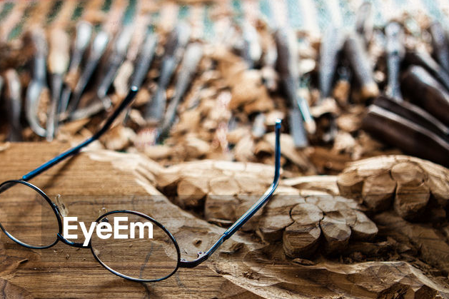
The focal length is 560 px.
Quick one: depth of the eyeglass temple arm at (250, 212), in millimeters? Approx. 365 mm.
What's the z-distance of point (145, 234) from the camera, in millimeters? Approx. 368 mm.
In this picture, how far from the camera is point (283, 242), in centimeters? Approx. 36.6 cm.
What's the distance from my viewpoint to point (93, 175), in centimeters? Approx. 40.9 cm.
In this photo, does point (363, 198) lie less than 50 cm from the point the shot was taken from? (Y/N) Y.
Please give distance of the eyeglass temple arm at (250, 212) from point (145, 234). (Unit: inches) Approx. 2.8 in.
